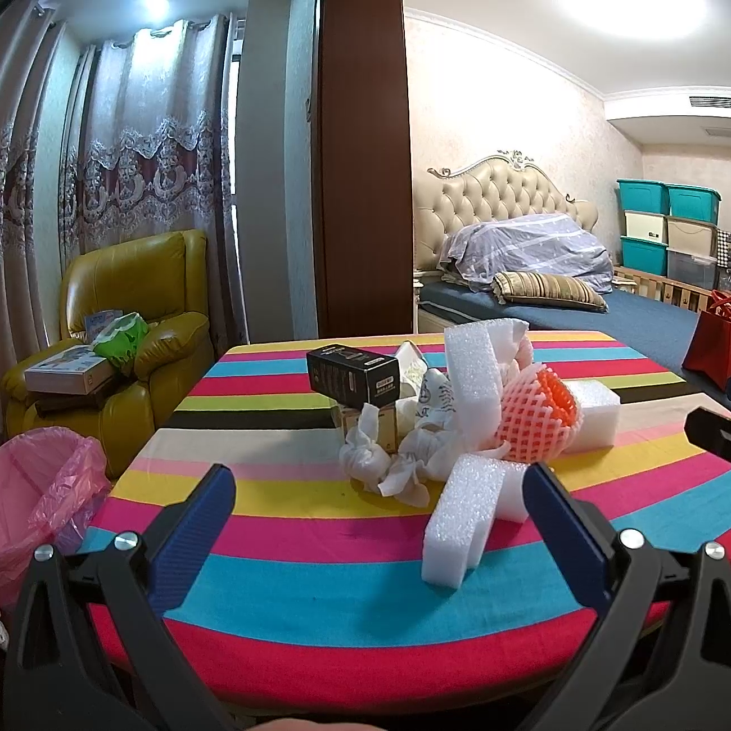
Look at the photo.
Question: Which way should a virtual pan shift the view, right or left, so that the white foam block at (598, 402) drifts toward the centre?
Answer: Right.

Question: Starting from the centre of the picture, which direction leads away from the white foam block at (598, 402), right or left?
Answer: Left.

Question: Which would a lidar pulse from the camera bounce back from later: the white foam block at (598, 402) or the yellow armchair at (154, 278)?
Answer: The yellow armchair.

Question: Rebuilding this photo as paper cutout layers, should the yellow armchair at (154, 278) be placed behind the white foam block at (598, 402)?
Answer: Yes.

Question: Which half of the photo would you search to find the yellow armchair at (154, 278), left or right?
Answer: Left.

